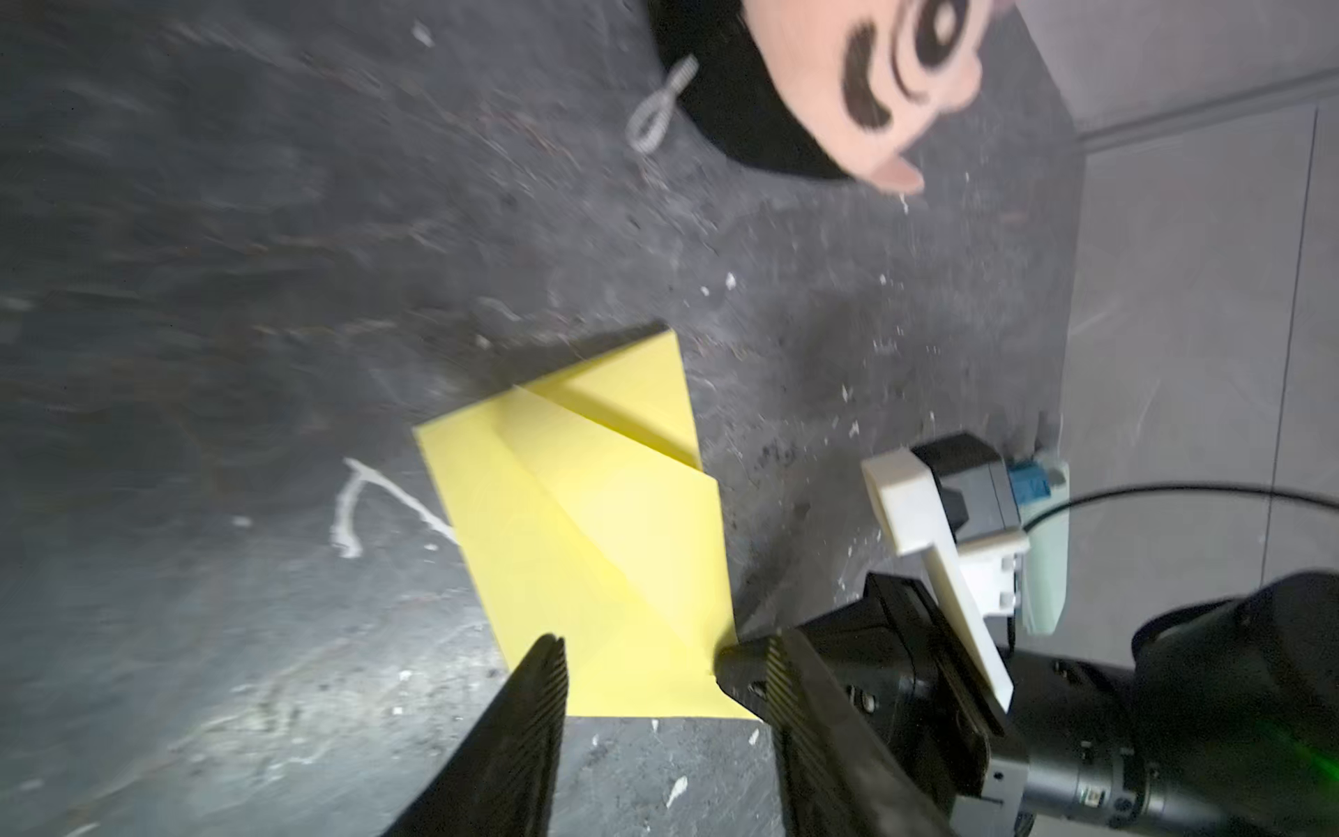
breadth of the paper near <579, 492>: 10.4 centimetres.
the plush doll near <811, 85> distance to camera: 14.0 centimetres.
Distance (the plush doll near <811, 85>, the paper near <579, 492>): 14.4 centimetres.
